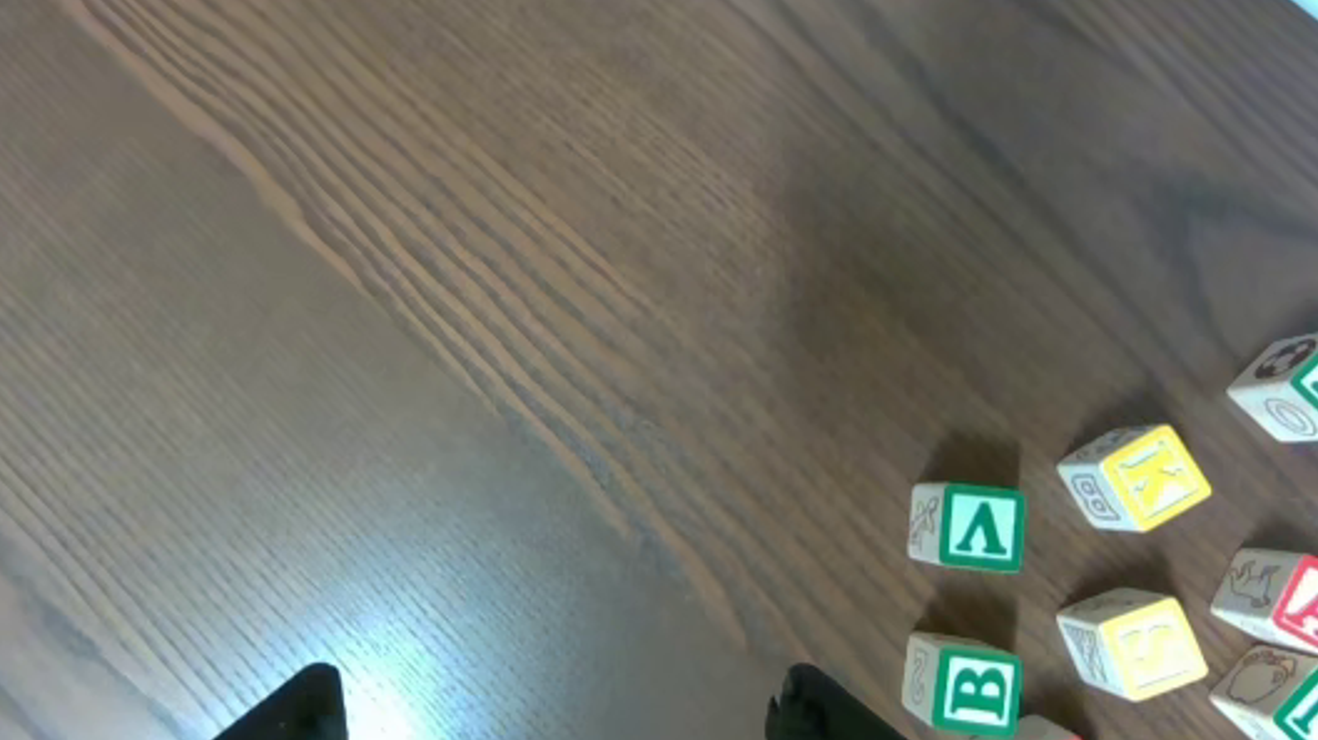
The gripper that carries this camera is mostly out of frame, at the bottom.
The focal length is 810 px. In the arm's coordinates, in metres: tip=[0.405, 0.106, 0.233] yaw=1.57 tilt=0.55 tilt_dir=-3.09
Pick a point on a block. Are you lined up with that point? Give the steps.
Block: at (962, 676)
Spot straight below the gripper: (569, 565)
Offset right in the picture ≈ 0.144 m
Offset up in the picture ≈ -0.037 m
Picture right, in the arm's axes = (cos(yaw), sin(yaw)) = (cos(1.57), sin(1.57)) = (0.001, 1.000)
Picture up, in the arm's axes = (-sin(yaw), cos(yaw)) = (-1.000, 0.001)
Move = offset right × picture right + offset up × picture up = 0.144 × (0.001, 1.000) + (-0.037) × (-1.000, 0.001) = (0.037, 0.144) m
New position = tip + move = (0.405, 0.106) + (0.037, 0.144) = (0.442, 0.250) m
Length of the move = √(0.037² + 0.144²) = 0.149 m
Lined up (within 0.02 m)? 0.149 ≥ 0.02, so no
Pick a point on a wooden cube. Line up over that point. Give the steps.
Wooden cube: at (1279, 596)
Spot straight below the gripper: (569, 565)
Offset right in the picture ≈ 0.257 m
Offset up in the picture ≈ -0.007 m
Picture right, in the arm's axes = (cos(yaw), sin(yaw)) = (cos(1.57), sin(1.57)) = (0.001, 1.000)
Picture up, in the arm's axes = (-sin(yaw), cos(yaw)) = (-1.000, 0.001)
Move = offset right × picture right + offset up × picture up = 0.257 × (0.001, 1.000) + (-0.007) × (-1.000, 0.001) = (0.007, 0.257) m
New position = tip + move = (0.405, 0.106) + (0.007, 0.257) = (0.412, 0.363) m
Length of the move = √(0.007² + 0.257²) = 0.257 m
Lined up before the move (within 0.02 m)? 0.257 ≥ 0.02, so no
